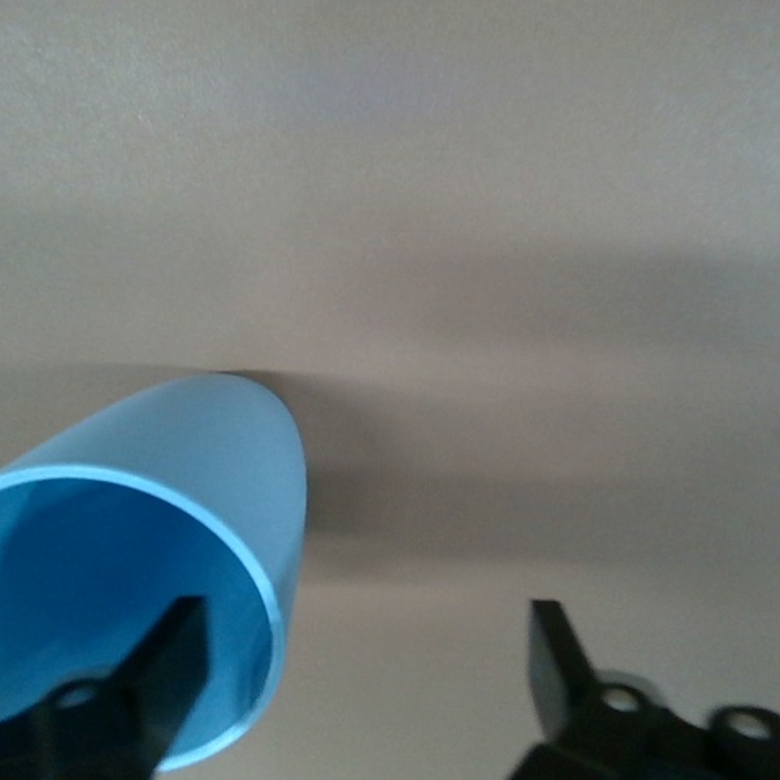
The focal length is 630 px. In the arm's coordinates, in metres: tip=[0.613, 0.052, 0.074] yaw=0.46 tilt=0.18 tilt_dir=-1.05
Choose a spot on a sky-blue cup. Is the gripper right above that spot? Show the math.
Sky-blue cup: pixel (171, 496)
Where the gripper would land: (382, 495)
Offset right in the image ≈ -0.036 m
Offset up in the image ≈ 0.051 m
Image right, in the arm's axes = (cos(yaw), sin(yaw)) = (cos(0.46), sin(0.46)) = (0.896, 0.444)
Image up, in the arm's axes = (-sin(yaw), cos(yaw)) = (-0.444, 0.896)
Move = offset right × image right + offset up × image up = -0.036 × (0.896, 0.444) + 0.051 × (-0.444, 0.896) = (-0.055, 0.030) m
Goal = tip + move = (0.613, 0.052) + (-0.055, 0.030) = (0.558, 0.082) m
Distance to move = √((-0.055)² + 0.030²) = 0.063 m
Lined up (within 0.02 m)? 0.063 ≥ 0.02, so no
